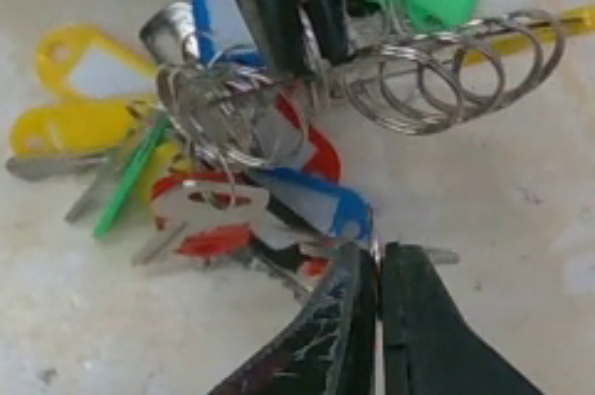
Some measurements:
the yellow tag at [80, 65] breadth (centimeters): 2
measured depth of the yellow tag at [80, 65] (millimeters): 276
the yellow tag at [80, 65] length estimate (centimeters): 3
